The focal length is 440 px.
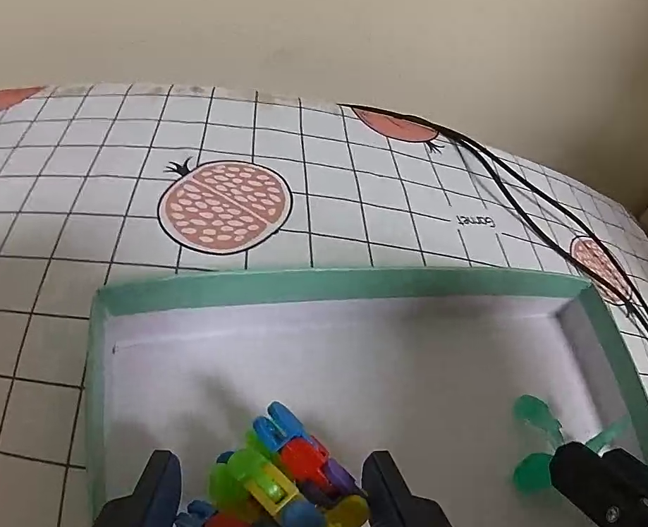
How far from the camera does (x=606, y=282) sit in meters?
0.248

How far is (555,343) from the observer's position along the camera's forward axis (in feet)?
0.664

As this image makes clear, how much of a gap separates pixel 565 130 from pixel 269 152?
304 mm

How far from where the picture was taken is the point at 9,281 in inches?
5.94

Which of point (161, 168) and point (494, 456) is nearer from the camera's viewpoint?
point (494, 456)

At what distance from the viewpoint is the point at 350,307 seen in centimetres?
16.8

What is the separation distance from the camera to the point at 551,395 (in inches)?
7.07

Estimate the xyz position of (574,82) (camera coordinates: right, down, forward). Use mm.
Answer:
(234, -178, 331)

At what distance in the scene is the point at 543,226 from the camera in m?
0.277

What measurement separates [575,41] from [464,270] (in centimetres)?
29.5

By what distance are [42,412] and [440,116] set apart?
362 millimetres

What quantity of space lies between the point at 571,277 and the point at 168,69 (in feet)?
1.020

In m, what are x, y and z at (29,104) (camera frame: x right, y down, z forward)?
(-0.196, -0.123, 0.239)

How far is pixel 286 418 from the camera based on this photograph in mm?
105

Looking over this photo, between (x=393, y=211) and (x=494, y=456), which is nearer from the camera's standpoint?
(x=494, y=456)

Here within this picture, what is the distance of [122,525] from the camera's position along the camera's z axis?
6.9cm

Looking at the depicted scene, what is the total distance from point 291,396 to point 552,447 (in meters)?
0.117

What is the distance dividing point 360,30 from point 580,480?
12.59 inches

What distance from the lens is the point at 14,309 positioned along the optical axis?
143 mm

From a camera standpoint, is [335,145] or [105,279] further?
[335,145]

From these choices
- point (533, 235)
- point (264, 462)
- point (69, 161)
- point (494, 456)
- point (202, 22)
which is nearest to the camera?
point (264, 462)

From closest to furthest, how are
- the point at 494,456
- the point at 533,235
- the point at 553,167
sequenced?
1. the point at 494,456
2. the point at 533,235
3. the point at 553,167

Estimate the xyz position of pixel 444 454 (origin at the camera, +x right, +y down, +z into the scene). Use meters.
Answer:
(0.047, 0.069, 0.147)
